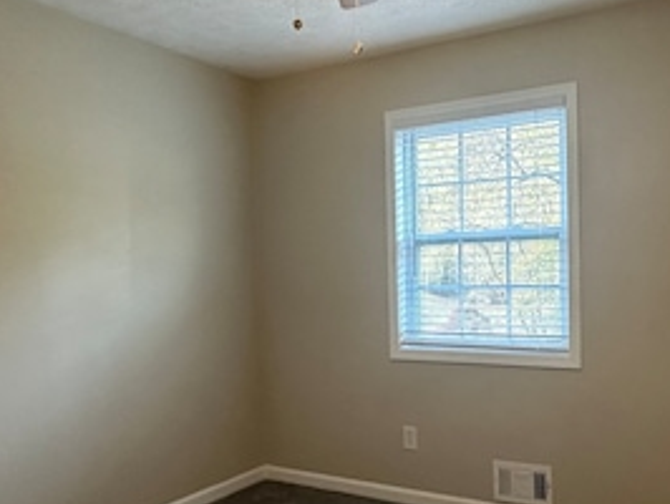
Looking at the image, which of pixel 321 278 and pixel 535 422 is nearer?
pixel 535 422

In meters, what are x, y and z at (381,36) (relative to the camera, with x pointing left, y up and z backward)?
(-0.25, 1.05, -3.35)

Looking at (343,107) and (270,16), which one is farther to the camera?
(343,107)

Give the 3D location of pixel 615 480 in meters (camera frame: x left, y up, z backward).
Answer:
(-1.28, -1.04, -2.86)

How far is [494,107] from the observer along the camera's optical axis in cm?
325

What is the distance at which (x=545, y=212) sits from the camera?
10.3 ft

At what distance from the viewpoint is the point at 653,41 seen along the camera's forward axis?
2811 mm

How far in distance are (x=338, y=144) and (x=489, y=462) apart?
6.15 feet

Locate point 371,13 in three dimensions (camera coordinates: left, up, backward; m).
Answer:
(-0.18, 1.05, -3.05)

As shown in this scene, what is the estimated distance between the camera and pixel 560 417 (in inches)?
119

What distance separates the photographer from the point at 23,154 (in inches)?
116

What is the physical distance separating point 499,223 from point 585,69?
2.67ft

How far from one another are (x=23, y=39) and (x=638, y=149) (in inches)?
104

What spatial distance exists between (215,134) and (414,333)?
61.4 inches

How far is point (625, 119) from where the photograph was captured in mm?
2870

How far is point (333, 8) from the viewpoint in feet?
9.89

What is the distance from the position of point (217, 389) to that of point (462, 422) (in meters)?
1.39

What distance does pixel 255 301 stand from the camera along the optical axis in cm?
408

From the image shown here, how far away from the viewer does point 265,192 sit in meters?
4.04

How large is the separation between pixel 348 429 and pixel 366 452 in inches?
6.4
